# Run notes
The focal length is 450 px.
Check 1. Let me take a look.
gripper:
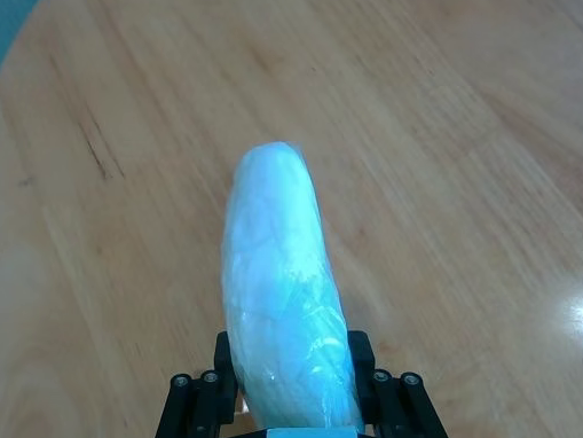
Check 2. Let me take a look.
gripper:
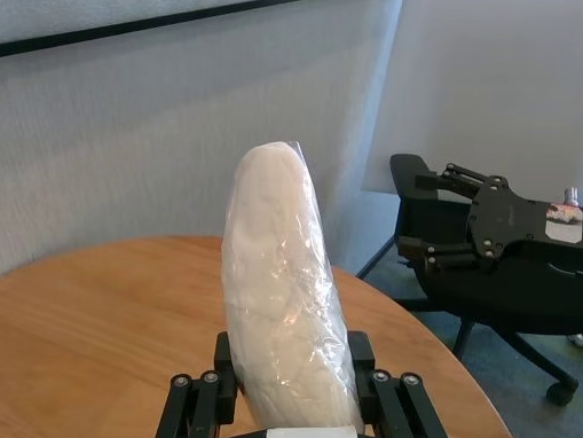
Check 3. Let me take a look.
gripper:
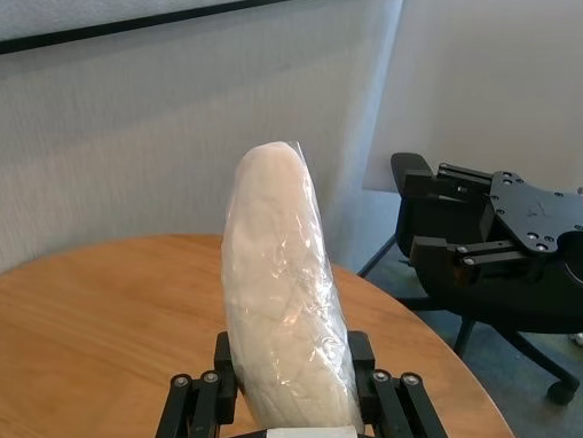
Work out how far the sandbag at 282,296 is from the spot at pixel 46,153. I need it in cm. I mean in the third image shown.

I'd say 45.1 cm.

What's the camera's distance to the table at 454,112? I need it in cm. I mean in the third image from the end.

Approximately 24.0 cm.

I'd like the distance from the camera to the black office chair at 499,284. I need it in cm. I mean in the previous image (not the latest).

Its depth is about 99.0 cm.

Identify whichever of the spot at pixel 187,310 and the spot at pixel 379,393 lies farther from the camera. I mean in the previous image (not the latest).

I think the spot at pixel 187,310.

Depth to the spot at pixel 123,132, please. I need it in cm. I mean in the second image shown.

Maybe 57.4 cm.

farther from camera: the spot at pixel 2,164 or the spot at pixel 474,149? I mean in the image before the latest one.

The spot at pixel 474,149 is the farther one.

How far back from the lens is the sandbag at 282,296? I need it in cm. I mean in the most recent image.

Looks like 15.3 cm.

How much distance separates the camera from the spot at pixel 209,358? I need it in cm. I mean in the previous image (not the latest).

It's 42.1 cm away.

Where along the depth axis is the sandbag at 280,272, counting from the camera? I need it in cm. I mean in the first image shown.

15.9 cm.

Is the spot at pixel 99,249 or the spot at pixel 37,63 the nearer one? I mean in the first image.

The spot at pixel 99,249, it seems.

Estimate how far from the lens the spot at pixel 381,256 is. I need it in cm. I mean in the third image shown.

I'd say 178.8 cm.

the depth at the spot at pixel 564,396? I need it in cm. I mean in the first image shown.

It's about 19.3 cm away.

